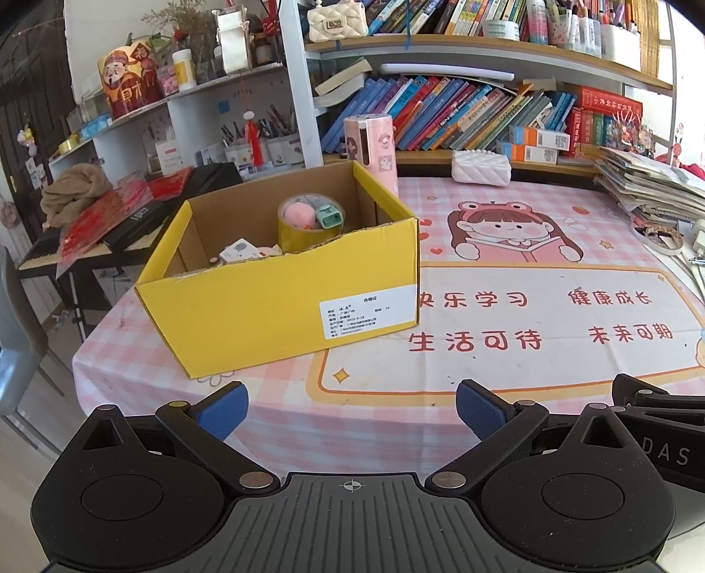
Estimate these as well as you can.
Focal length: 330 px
Q1. Depth to point (x=518, y=266), please. Tell me briefly.
A1. The depth of point (x=518, y=266) is 380 mm.

Q2. Locate the yellow box with one point. If it isn't there, say "absent".
A2. (x=282, y=304)

